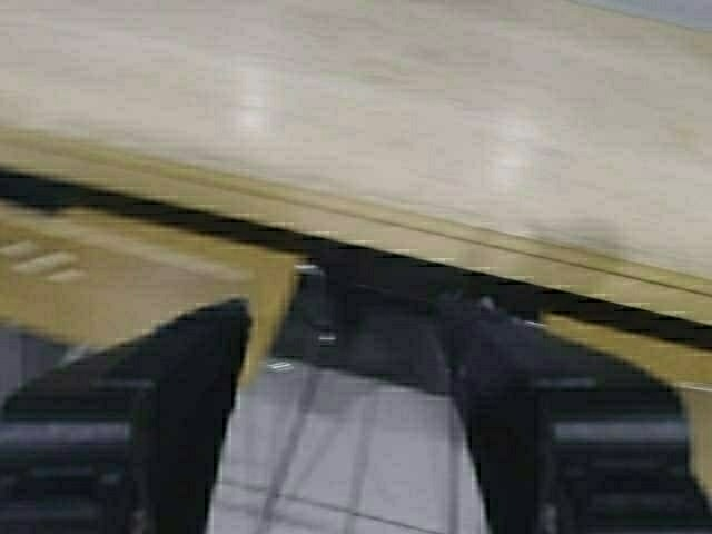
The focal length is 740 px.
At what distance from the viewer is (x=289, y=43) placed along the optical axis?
1.034 meters

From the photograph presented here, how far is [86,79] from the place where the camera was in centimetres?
95.5

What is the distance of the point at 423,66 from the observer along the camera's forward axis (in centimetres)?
104.7

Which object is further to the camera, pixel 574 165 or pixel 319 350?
pixel 319 350

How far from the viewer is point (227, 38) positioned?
1.031 metres

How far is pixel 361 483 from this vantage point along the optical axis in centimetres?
135.5

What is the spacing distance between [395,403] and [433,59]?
2.231 ft

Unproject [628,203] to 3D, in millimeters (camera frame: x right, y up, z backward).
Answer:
(335, 106, -914)

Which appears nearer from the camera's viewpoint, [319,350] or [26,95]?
[26,95]

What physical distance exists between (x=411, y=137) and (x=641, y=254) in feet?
1.040

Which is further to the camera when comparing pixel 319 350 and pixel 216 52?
pixel 319 350

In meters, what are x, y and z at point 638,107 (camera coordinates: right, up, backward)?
(0.387, 0.250, -1.018)

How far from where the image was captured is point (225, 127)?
36.54 inches

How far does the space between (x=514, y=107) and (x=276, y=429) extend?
2.457ft

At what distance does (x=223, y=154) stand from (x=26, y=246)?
25.3 centimetres

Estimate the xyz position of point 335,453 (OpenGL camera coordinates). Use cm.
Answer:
(-3.9, -30.8, -138.4)

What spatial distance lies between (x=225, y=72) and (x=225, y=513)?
77.6 cm

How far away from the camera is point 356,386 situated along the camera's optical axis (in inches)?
58.03

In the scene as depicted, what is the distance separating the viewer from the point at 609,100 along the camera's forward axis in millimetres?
1023

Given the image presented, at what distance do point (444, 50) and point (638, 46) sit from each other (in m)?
0.297

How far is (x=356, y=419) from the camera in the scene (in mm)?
1425
